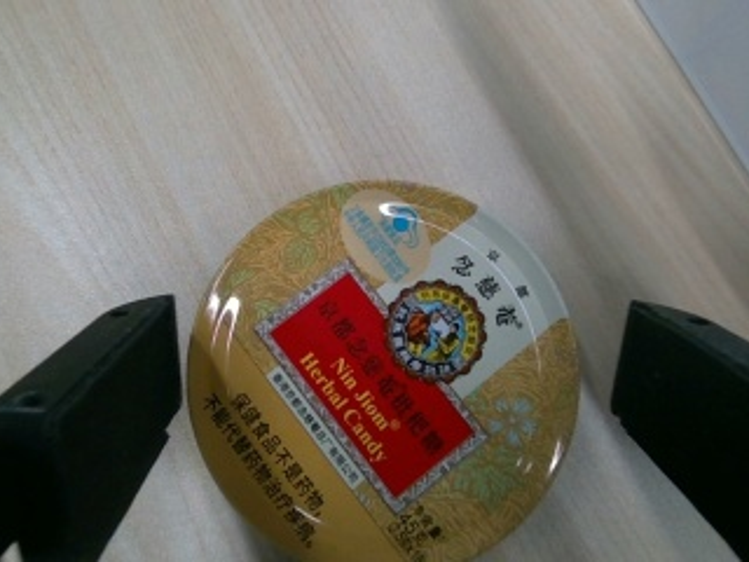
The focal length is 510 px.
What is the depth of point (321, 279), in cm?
9.2
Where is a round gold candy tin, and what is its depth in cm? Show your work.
Location: (382, 352)
Edge pixels: (188, 372), (576, 372)
Apparent size = 576 - 188 = 388 px
True size ≈ 6.9 cm
Depth = focal length × true size / apparent size = 510 × 6.9 / 388 = 9.1 cm
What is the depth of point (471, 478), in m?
0.088
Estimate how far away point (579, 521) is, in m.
0.109
